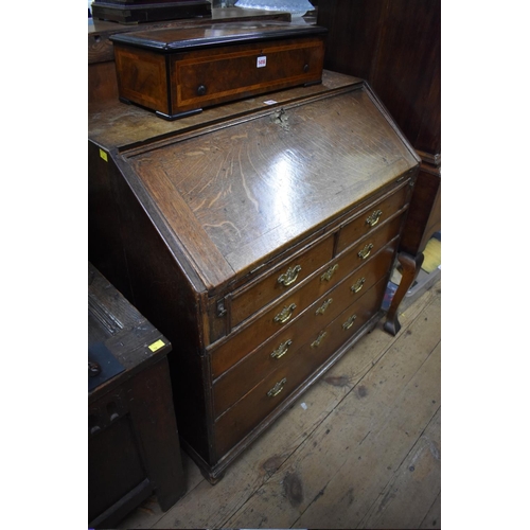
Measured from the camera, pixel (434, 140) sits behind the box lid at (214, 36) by 0.42 m.
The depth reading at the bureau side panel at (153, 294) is 1.59 m.
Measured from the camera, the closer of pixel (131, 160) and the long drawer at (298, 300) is pixel (131, 160).
